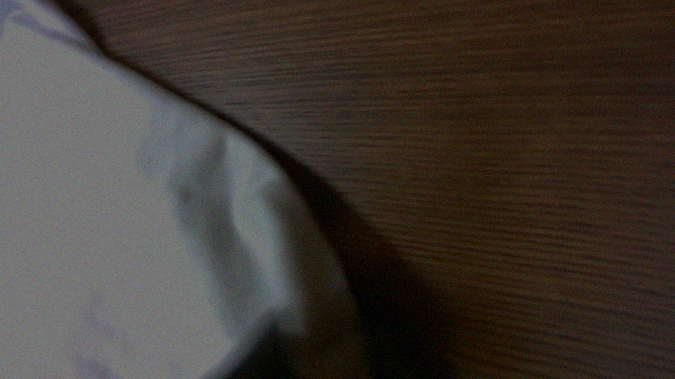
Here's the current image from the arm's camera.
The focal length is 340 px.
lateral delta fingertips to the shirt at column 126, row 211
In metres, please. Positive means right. -0.081
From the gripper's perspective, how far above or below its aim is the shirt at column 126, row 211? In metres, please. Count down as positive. -0.008
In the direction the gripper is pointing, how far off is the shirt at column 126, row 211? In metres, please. 0.045
